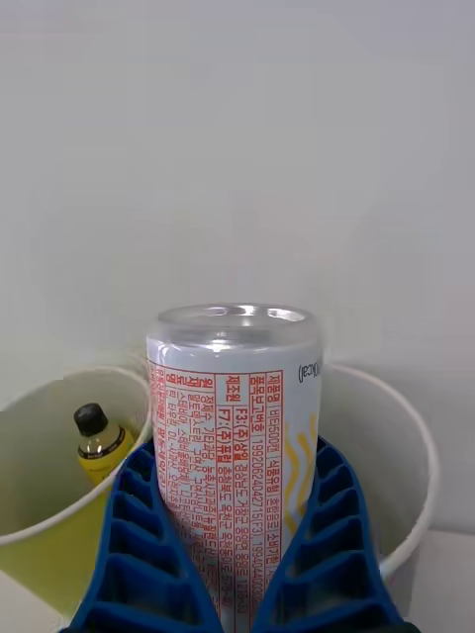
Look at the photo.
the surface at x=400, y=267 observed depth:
27.9 centimetres
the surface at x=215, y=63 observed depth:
25.9 centimetres
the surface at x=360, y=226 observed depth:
27.3 centimetres
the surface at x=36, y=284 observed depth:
37.9 centimetres
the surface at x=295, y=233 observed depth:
29.0 centimetres
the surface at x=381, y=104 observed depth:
24.2 centimetres
